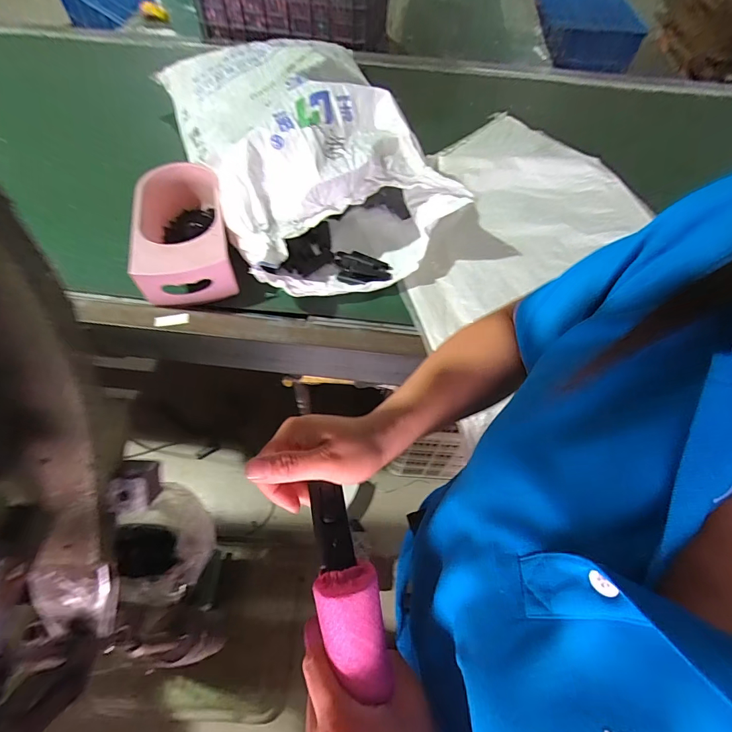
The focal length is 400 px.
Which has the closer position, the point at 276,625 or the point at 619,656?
the point at 619,656

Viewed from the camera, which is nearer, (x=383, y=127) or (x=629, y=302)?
(x=629, y=302)

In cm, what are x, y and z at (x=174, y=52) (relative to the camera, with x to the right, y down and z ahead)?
(-64.8, -106.0, 134.2)

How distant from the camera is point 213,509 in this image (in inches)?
52.27

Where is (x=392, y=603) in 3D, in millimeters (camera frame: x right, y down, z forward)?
(79, 715, 1196)

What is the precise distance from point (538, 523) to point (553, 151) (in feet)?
3.679

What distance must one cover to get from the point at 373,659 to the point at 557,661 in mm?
128

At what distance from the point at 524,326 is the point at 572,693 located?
0.285 meters

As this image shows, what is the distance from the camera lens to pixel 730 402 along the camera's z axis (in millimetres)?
146

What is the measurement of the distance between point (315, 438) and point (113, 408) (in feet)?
0.463

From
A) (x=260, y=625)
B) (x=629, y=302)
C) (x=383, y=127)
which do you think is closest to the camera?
(x=629, y=302)

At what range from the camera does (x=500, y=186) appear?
3.164ft

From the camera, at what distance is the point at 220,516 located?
52.13 inches

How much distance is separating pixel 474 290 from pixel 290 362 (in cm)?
36.0

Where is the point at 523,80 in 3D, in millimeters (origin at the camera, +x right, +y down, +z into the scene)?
(623, -1128, 1567)

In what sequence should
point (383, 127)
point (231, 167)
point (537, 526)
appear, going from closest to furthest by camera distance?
point (537, 526), point (231, 167), point (383, 127)

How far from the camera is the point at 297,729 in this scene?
1.037 meters

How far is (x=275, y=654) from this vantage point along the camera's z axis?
1051 millimetres

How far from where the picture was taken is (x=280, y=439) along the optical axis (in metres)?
0.299

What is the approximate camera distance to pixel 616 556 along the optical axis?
0.171 m

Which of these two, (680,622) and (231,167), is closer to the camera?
(680,622)

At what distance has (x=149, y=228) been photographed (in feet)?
2.653
